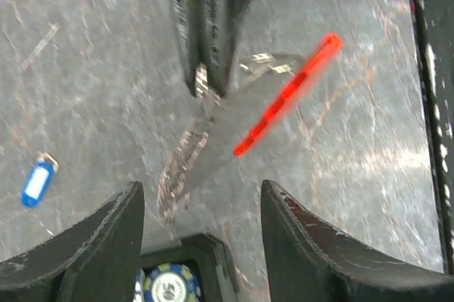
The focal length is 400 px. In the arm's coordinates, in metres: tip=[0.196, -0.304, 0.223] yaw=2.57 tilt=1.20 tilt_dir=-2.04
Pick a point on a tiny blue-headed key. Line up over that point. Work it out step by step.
Tiny blue-headed key: at (45, 167)
Where the gripper would land: (270, 231)
Error right in the picture: about -0.222 m
Error up in the picture: about 0.070 m
Picture right, in the arm's axes = (cos(yaw), sin(yaw)) = (cos(2.57), sin(2.57)) = (-0.841, 0.541)
Picture up, in the arm's axes = (-sin(yaw), cos(yaw)) = (-0.541, -0.841)
Move = error right * picture right + error up * picture up = -0.222 * (-0.841, 0.541) + 0.070 * (-0.541, -0.841) = (0.149, -0.179) m
Goal = tip + move = (0.196, -0.304) + (0.149, -0.179) = (0.345, -0.483) m
Distance to move = sqrt(0.149^2 + (-0.179)^2) = 0.233 m
Already lined up (within 0.02 m)? 0.233 >= 0.02, so no
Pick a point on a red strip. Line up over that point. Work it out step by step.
Red strip: at (326, 48)
Where the gripper would land: (270, 231)
Error right in the picture: about 0.062 m
Error up in the picture: about 0.164 m
Picture right, in the arm's axes = (cos(yaw), sin(yaw)) = (cos(2.57), sin(2.57)) = (-0.841, 0.541)
Picture up, in the arm's axes = (-sin(yaw), cos(yaw)) = (-0.541, -0.841)
Move = error right * picture right + error up * picture up = 0.062 * (-0.841, 0.541) + 0.164 * (-0.541, -0.841) = (-0.141, -0.104) m
Goal = tip + move = (0.196, -0.304) + (-0.141, -0.104) = (0.055, -0.408) m
Distance to move = sqrt((-0.141)^2 + (-0.104)^2) = 0.175 m
Already lined up (within 0.02 m)? 0.175 >= 0.02, so no
